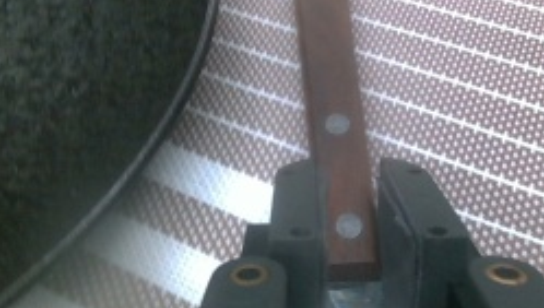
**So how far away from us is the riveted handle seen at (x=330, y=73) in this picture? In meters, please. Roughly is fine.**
about 0.10 m

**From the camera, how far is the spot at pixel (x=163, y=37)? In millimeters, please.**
about 120 mm

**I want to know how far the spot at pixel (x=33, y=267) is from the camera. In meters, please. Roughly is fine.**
about 0.09 m

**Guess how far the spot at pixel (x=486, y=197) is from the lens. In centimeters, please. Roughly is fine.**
about 11 cm

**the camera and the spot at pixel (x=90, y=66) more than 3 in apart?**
yes

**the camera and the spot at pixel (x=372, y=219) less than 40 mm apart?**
no

